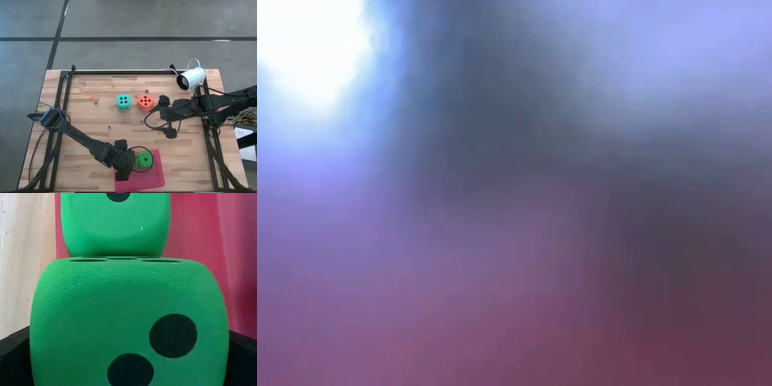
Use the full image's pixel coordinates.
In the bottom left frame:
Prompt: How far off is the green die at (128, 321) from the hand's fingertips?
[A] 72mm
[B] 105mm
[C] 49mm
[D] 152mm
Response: [C] 49mm

